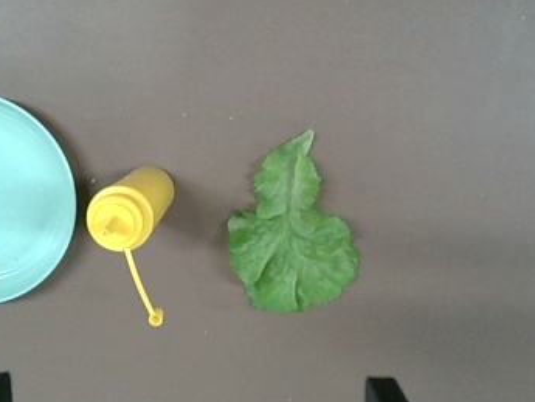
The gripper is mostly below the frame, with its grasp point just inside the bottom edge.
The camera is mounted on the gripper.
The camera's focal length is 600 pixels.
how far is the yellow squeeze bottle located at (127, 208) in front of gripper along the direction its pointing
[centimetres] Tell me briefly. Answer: Still 25.3 cm.
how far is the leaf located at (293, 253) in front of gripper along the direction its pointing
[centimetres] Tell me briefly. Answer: Still 39.0 cm.
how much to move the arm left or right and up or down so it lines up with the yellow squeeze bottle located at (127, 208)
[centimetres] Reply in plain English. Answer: 5.9 cm left and 0.5 cm up to line up with the yellow squeeze bottle located at (127, 208).
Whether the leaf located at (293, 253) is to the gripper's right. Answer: yes
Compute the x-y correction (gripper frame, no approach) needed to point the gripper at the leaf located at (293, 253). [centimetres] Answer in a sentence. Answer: The in-plane displacement from the gripper axis to the leaf located at (293, 253) amounts to 7.1 cm right and 6.2 cm down.
